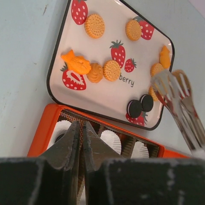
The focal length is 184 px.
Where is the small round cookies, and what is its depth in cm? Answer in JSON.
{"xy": [95, 26], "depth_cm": 37.6}
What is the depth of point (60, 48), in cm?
34.5
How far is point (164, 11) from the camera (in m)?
0.511
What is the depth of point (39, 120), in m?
0.338
